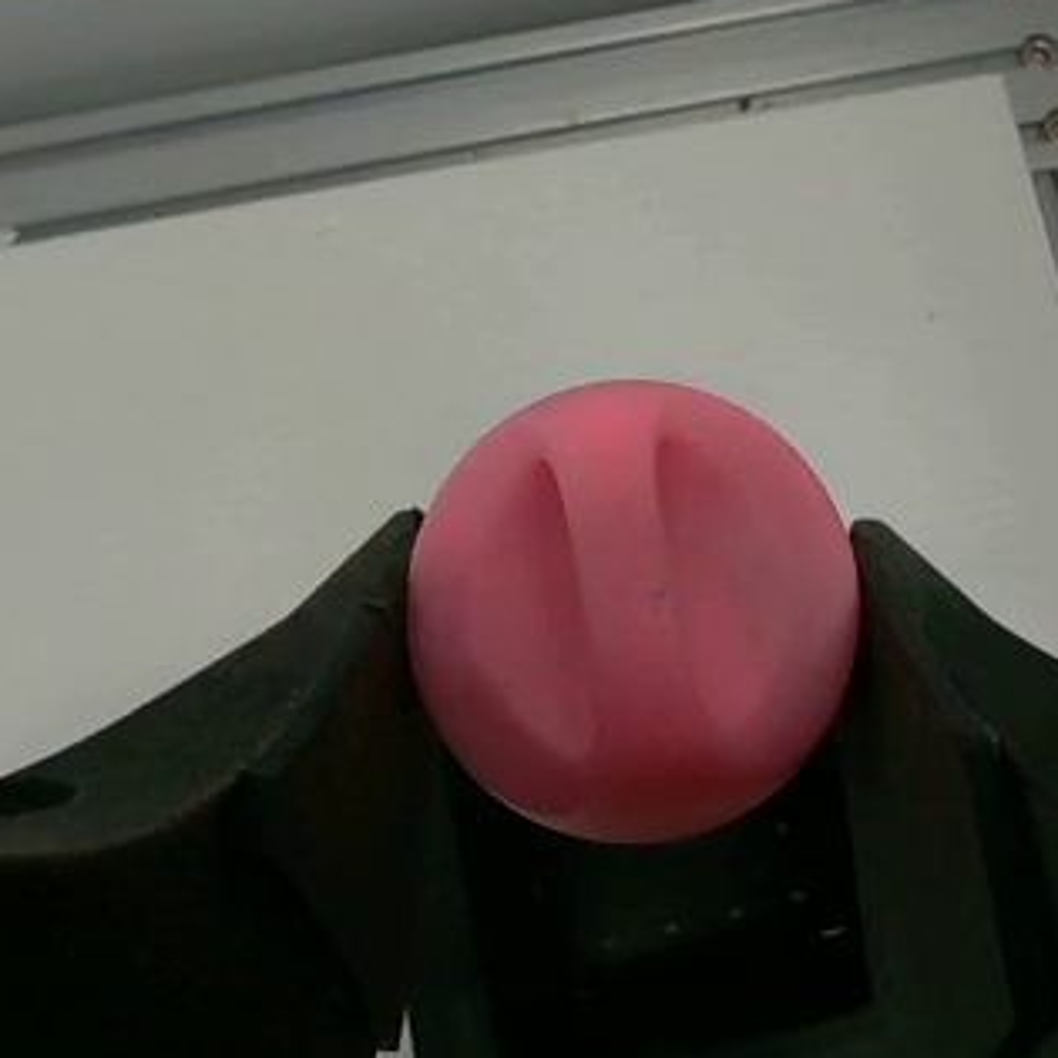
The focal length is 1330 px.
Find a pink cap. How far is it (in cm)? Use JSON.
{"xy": [633, 606], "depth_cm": 11.6}
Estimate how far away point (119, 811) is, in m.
0.071
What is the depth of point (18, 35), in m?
0.447
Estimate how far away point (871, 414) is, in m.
0.410
